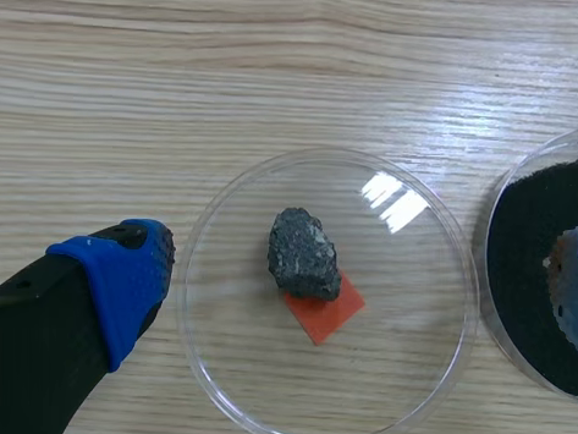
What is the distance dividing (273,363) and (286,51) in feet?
0.351

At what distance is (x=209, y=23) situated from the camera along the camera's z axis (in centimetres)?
17.3

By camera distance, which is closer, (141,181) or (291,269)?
(291,269)

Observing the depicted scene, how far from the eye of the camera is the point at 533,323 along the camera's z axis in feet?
0.503

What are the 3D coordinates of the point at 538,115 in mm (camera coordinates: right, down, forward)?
(89, -36, 169)

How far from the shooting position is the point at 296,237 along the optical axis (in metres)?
0.139

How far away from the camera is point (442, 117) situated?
0.168 meters

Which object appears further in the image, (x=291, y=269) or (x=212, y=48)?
(x=212, y=48)

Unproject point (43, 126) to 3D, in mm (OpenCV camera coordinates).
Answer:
(-83, -30, 166)

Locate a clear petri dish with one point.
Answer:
[230, 390]

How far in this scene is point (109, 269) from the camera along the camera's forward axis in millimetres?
90

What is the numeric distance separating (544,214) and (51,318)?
0.152 m

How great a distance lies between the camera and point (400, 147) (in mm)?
166

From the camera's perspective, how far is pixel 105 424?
0.489ft

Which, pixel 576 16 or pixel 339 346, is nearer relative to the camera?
pixel 339 346

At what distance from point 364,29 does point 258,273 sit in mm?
95

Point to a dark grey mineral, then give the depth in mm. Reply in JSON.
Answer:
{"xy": [303, 252], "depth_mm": 137}

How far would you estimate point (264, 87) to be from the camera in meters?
0.170

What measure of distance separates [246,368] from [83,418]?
5.3cm
